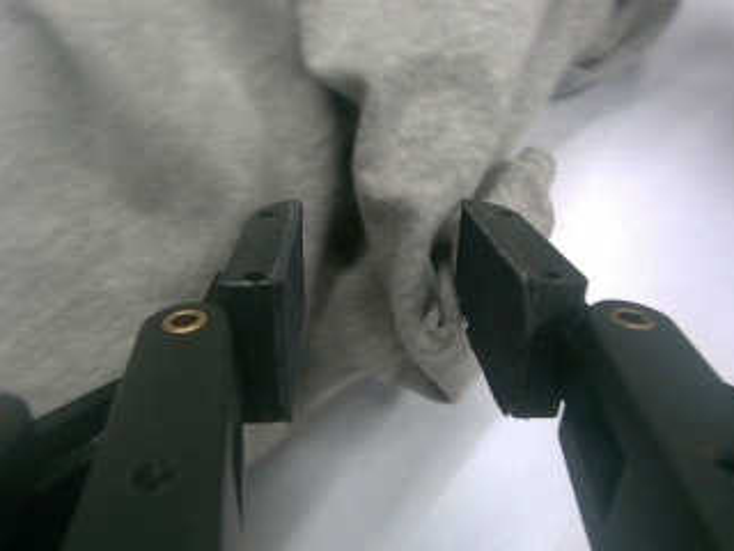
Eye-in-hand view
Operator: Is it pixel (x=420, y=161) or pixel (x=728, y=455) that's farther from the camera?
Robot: pixel (x=420, y=161)
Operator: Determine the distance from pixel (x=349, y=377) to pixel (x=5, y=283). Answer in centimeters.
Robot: approx. 8.5 centimetres
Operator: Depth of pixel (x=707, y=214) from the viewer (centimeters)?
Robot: approx. 19.6 centimetres
